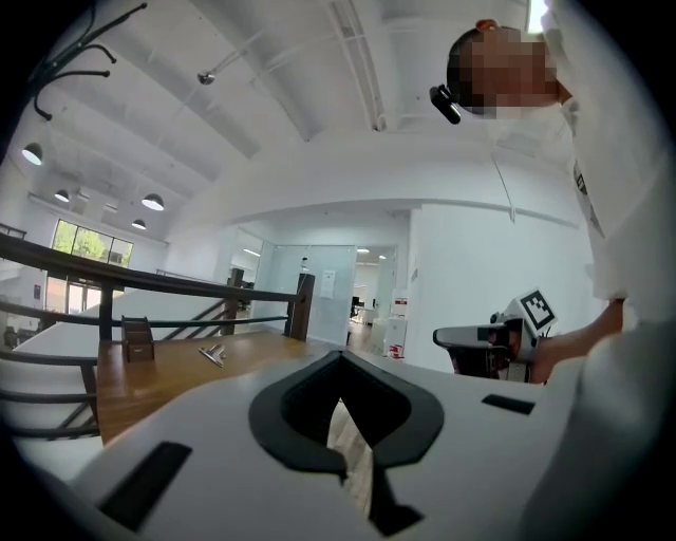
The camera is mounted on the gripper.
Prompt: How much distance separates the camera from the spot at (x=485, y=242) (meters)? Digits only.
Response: 1.27

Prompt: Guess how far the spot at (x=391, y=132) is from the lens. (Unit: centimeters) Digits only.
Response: 174

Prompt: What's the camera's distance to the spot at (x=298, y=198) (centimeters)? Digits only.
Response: 202

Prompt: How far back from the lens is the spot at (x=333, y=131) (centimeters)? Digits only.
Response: 208

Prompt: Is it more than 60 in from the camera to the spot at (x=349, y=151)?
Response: Yes

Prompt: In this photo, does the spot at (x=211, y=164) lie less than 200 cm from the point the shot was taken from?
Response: No

